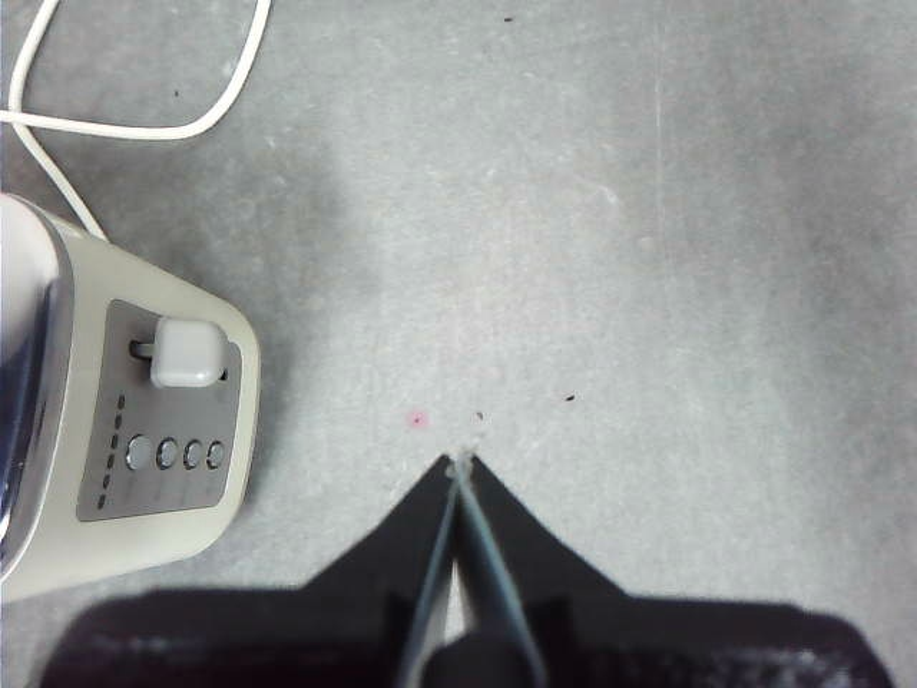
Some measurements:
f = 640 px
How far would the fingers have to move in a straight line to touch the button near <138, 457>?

19 centimetres.

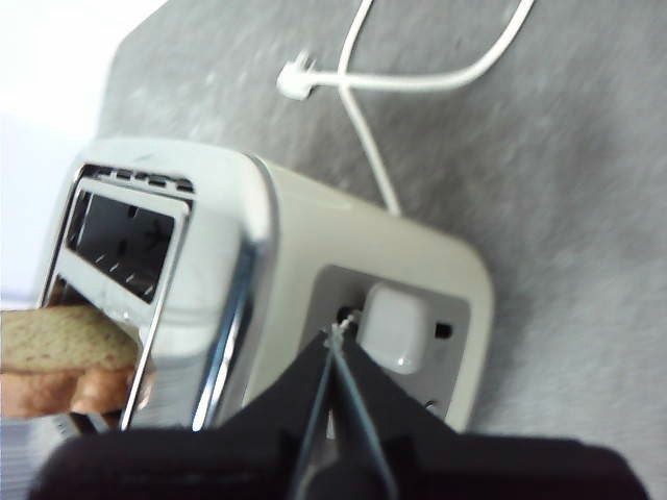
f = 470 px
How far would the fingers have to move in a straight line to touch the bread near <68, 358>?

14 centimetres.

